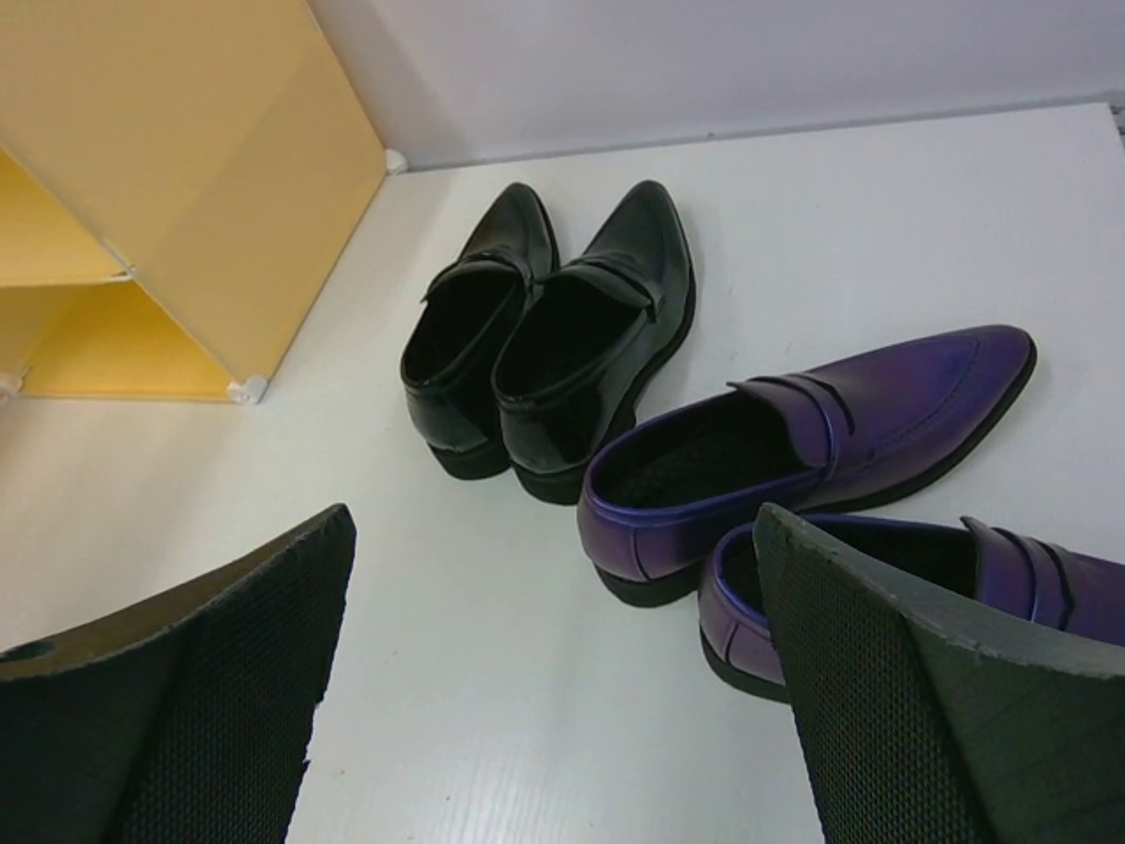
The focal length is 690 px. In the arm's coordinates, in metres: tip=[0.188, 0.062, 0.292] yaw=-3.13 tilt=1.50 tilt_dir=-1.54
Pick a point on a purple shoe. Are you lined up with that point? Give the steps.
Purple shoe: at (1045, 584)
Where the gripper would land if lowered straight down: (698, 758)
Offset right in the image ~ 0.168 m
Offset up in the image ~ 0.048 m
Image right, in the arm's axes = (cos(yaw), sin(yaw)) = (cos(-3.13), sin(-3.13)) = (-1.000, -0.012)
Image up, in the arm's axes = (-sin(yaw), cos(yaw)) = (0.012, -1.000)
Move = offset right * image right + offset up * image up = 0.168 * (-1.000, -0.012) + 0.048 * (0.012, -1.000) = (-0.167, -0.050) m
New position = tip + move = (0.188, 0.062) + (-0.167, -0.050) = (0.021, 0.012) m
Distance to move = sqrt((-0.167)**2 + (-0.050)**2) = 0.174 m
Lined up (within 0.02 m)? 0.174 >= 0.02, so no
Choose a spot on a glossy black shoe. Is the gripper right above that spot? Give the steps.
Glossy black shoe: at (479, 298)
Where the gripper would land if lowered straight down: (698, 758)
Offset right in the image ~ -0.115 m
Offset up in the image ~ 0.302 m
Image right, in the arm's axes = (cos(yaw), sin(yaw)) = (cos(-3.13), sin(-3.13)) = (-1.000, -0.012)
Image up, in the arm's axes = (-sin(yaw), cos(yaw)) = (0.012, -1.000)
Move = offset right * image right + offset up * image up = -0.115 * (-1.000, -0.012) + 0.302 * (0.012, -1.000) = (0.119, -0.301) m
New position = tip + move = (0.188, 0.062) + (0.119, -0.301) = (0.307, -0.239) m
Distance to move = sqrt(0.119**2 + (-0.301)**2) = 0.324 m
Lined up (within 0.02 m)? 0.324 >= 0.02, so no
